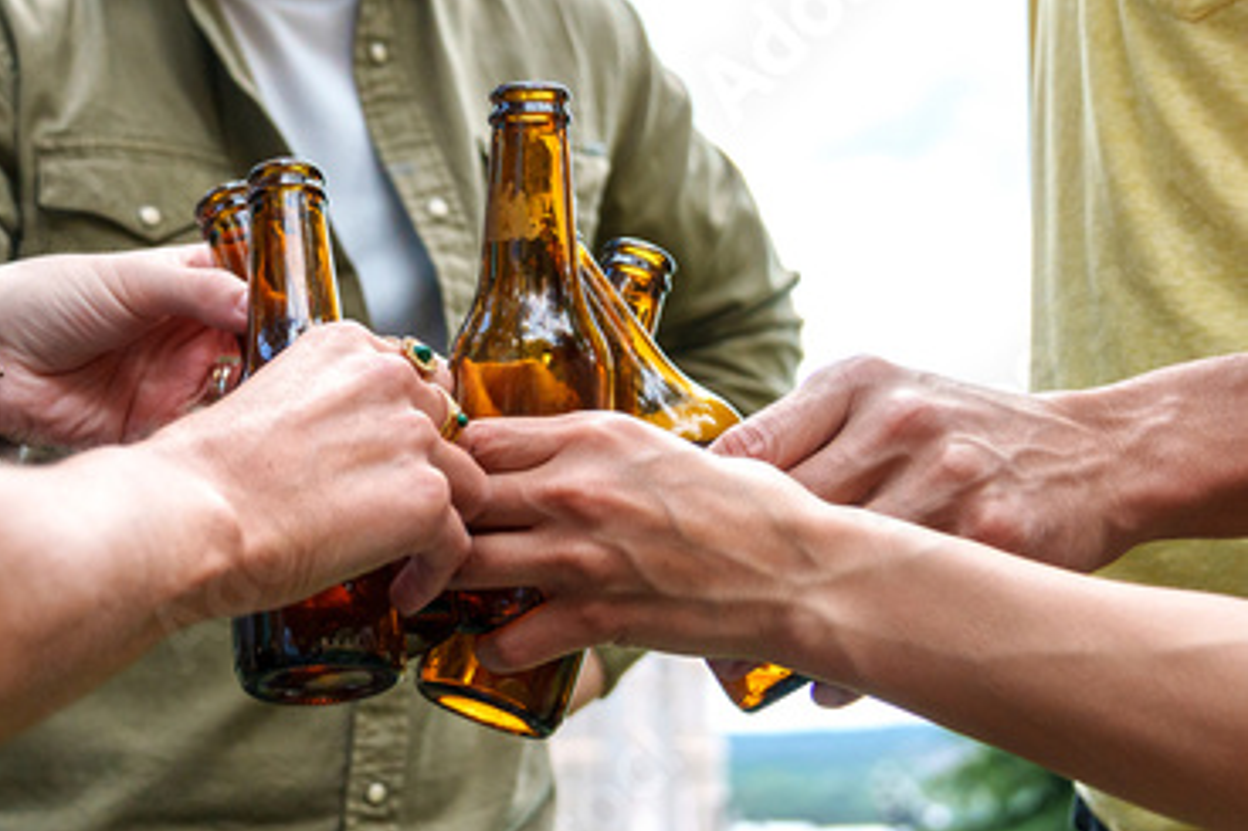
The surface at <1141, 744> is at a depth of 75.7 cm.
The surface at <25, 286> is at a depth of 85.9 cm.
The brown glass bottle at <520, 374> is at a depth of 87.5 cm.
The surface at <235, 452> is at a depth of 71.7 cm.
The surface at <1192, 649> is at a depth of 75.7 cm.
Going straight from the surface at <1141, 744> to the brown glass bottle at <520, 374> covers 24.8 cm.
